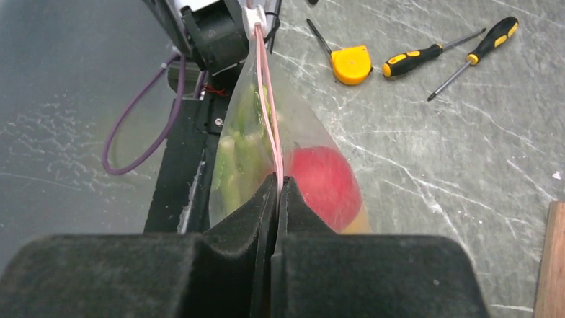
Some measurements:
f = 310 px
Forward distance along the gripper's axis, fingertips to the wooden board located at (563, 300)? approx. 0.017 m
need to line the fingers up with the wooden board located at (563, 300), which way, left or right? right
